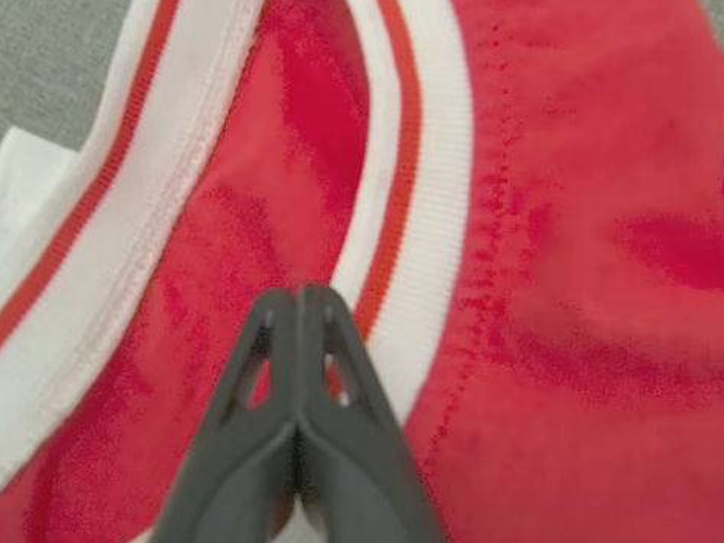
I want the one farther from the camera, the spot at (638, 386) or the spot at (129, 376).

The spot at (129, 376).

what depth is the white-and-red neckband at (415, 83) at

0.116 m.

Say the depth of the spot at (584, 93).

0.116 m.

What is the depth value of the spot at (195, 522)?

0.067 m.

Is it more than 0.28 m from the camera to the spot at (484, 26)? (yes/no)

No.

